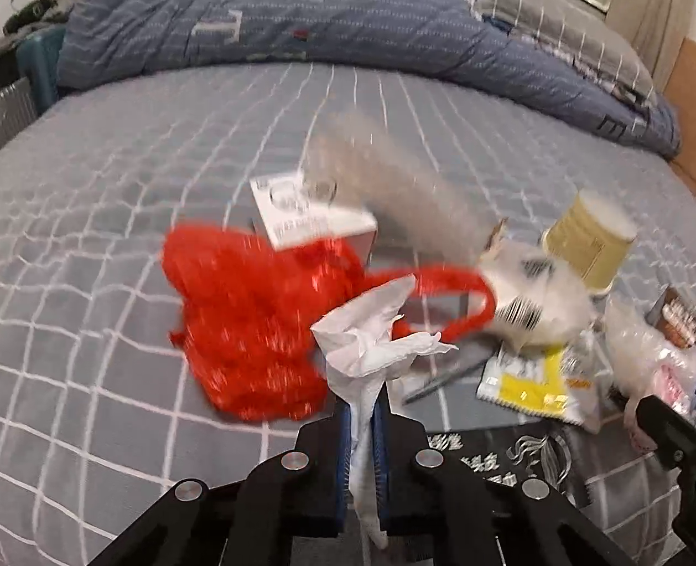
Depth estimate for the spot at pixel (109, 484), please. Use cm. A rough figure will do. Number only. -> 11
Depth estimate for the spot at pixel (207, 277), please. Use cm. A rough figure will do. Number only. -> 14
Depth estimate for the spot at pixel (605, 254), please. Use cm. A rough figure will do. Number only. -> 22
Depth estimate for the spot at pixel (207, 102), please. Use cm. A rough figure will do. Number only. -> 48
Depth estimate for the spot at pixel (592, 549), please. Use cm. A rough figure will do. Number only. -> 4
